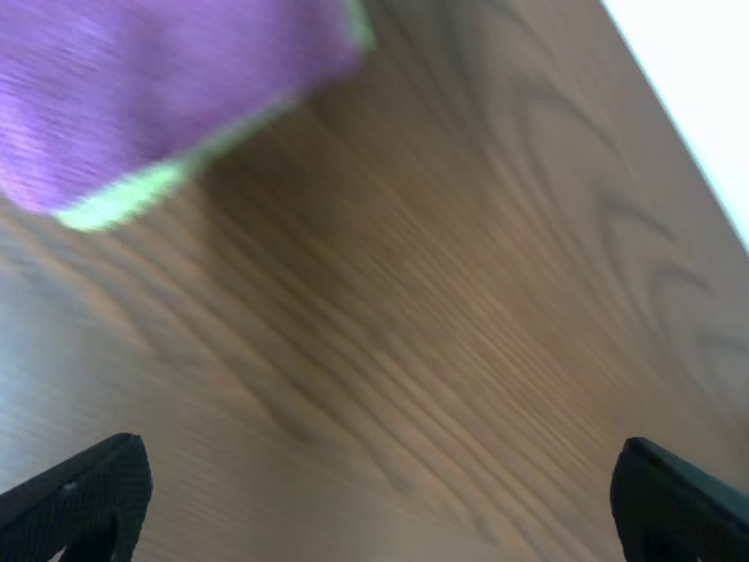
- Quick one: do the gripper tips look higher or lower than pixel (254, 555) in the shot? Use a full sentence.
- In the shot, the gripper tips appear higher than pixel (254, 555).
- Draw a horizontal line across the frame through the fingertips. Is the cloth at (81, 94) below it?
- No.
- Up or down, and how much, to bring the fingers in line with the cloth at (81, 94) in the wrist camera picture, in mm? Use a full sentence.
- In the gripper's frame, the cloth at (81, 94) sits relative to its pointing line, up or down, at 56 mm up.
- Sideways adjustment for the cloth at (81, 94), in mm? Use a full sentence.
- The lateral move that lines the hand up with the cloth at (81, 94) is 87 mm to the left.
